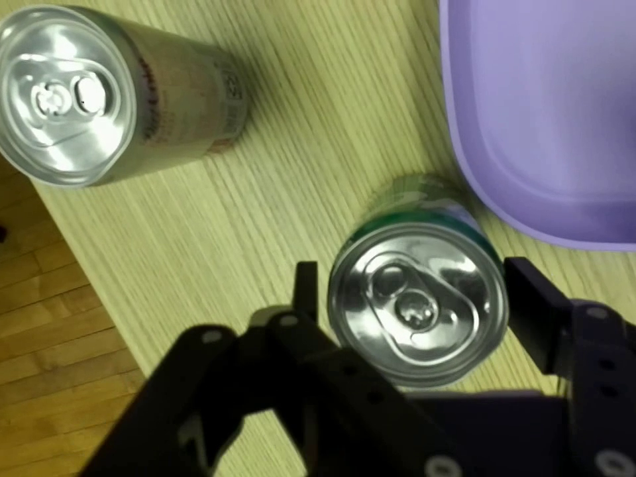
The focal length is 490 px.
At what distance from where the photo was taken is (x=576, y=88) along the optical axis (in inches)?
8.52

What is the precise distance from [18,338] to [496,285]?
4.371 ft

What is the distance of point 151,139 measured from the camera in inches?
6.06

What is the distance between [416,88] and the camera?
0.754ft

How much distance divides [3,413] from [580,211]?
1.48m

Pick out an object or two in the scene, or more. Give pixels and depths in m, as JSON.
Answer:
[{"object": "green can", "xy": [417, 307], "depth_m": 0.150}]

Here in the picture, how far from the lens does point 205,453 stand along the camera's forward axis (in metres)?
0.10

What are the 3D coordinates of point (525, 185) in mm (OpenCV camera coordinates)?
(99, -25, 232)

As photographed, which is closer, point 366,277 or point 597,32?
point 366,277

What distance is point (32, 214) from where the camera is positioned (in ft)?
3.61

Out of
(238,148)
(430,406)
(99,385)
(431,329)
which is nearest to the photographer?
(430,406)

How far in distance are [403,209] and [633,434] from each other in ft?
0.30

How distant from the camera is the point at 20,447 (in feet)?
4.24

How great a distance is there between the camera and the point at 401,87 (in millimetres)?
231

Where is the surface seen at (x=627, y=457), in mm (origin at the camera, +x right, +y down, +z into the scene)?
(45, 32, 70)

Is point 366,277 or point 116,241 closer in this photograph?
point 366,277

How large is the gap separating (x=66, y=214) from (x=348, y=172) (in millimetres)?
166

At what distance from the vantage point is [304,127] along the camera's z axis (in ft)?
0.80
